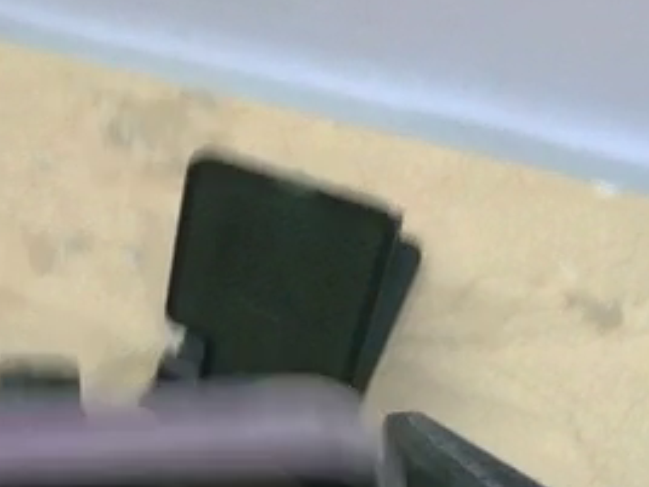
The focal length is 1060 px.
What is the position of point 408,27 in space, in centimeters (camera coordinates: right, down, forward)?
(3.4, -9.5, 49.2)

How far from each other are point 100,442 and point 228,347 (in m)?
0.24

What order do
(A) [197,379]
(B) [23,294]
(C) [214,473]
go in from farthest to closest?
(B) [23,294] > (A) [197,379] > (C) [214,473]

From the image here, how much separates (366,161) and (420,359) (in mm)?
107

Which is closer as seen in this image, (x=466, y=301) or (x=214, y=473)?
(x=214, y=473)

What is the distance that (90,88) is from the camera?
0.50m

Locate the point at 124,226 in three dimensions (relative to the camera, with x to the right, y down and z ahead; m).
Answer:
(-0.085, -0.007, 0.441)

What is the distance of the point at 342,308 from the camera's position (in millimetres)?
338

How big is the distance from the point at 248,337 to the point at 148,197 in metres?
0.12

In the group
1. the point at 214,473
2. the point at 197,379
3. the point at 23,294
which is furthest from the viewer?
the point at 23,294

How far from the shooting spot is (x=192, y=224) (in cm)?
34.2

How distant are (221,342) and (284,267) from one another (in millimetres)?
39

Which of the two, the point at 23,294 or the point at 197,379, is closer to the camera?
the point at 197,379

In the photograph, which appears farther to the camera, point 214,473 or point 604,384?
point 604,384

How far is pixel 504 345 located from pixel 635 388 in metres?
0.05

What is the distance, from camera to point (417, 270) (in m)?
0.43

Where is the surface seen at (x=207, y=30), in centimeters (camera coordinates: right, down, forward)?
(-5.9, -10.3, 52.2)

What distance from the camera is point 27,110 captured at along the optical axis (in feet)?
1.59

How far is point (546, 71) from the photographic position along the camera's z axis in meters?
0.49

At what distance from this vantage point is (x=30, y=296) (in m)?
0.41

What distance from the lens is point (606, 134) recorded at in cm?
50.0

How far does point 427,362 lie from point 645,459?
8.2 cm

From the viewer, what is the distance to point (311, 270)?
33.5cm
